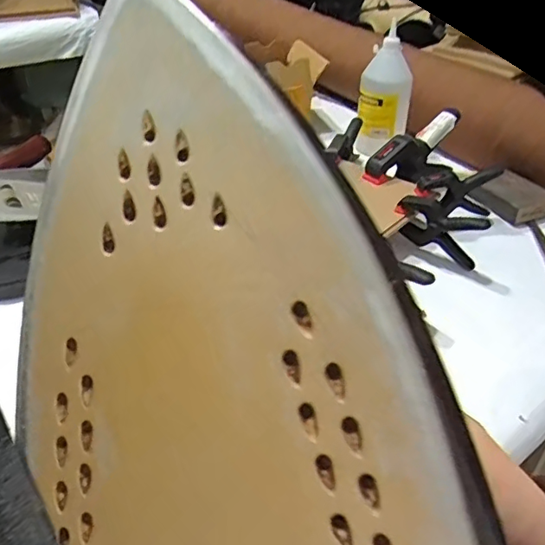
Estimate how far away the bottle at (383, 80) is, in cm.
87.0
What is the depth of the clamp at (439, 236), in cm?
65.5
